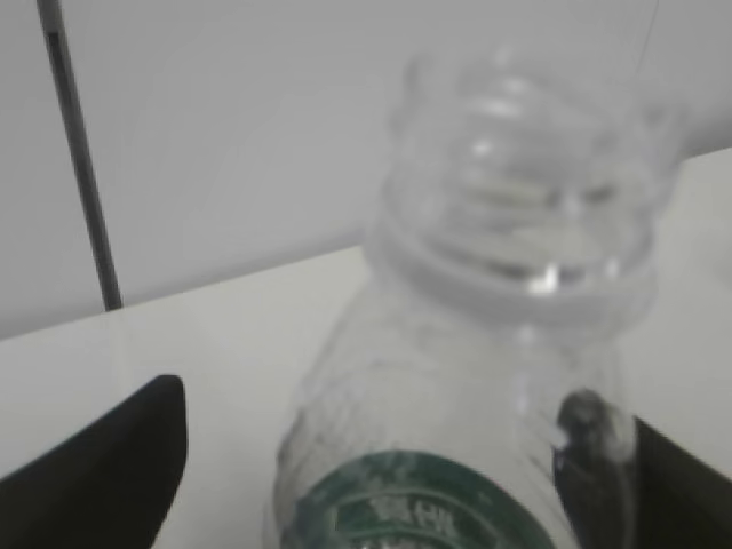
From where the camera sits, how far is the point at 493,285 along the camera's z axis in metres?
0.33

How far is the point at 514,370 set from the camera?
0.27 meters

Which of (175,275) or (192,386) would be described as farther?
(175,275)

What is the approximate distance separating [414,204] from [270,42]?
15.8 centimetres

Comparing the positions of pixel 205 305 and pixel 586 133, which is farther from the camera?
pixel 586 133

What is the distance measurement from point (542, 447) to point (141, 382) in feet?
0.56

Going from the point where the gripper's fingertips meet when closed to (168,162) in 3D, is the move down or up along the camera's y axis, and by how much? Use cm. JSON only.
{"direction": "up", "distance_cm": 8.2}

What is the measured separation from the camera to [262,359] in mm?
261

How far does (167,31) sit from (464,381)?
20.7cm

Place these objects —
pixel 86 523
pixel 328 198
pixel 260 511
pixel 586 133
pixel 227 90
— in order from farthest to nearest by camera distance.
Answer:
pixel 586 133, pixel 328 198, pixel 227 90, pixel 260 511, pixel 86 523

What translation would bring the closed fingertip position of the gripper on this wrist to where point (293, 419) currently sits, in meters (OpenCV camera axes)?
(-0.033, 0.032, 0.113)

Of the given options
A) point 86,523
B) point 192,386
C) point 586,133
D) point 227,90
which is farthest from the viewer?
point 586,133

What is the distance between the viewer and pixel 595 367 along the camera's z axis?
272mm

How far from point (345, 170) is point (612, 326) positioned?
0.575 ft

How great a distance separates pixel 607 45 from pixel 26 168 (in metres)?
0.38

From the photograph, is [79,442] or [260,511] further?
[260,511]

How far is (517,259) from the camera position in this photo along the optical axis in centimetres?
35.1

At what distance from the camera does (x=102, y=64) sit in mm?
246

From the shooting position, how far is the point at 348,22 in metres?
0.30

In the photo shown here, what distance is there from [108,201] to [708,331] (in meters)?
0.32

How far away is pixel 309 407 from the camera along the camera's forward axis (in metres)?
0.24

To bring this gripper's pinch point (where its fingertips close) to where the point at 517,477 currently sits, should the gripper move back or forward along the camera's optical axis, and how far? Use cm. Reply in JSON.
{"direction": "forward", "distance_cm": 9.7}

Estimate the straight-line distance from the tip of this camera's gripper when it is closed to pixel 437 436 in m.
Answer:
0.12

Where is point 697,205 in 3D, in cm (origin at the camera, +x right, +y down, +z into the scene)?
(25.2, -3.8, 43.3)

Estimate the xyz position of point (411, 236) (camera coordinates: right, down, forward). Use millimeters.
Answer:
(29, -13, 365)

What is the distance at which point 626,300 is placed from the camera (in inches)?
12.63

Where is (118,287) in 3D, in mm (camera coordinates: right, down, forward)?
(-134, 17, 306)
